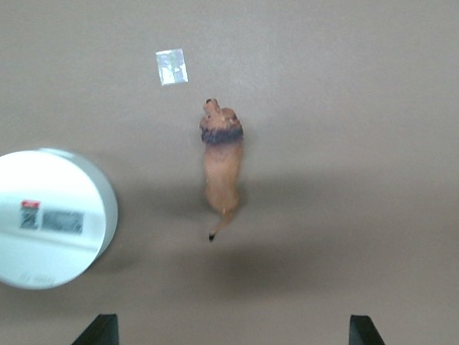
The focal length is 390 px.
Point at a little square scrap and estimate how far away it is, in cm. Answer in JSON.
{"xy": [172, 67], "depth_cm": 34.9}
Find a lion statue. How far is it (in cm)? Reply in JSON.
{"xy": [221, 164], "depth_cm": 31.1}
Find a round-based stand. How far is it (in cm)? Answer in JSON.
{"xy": [35, 220], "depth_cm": 33.2}
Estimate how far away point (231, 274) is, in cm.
38.0
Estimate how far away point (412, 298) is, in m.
0.40
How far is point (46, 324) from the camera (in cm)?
37.2
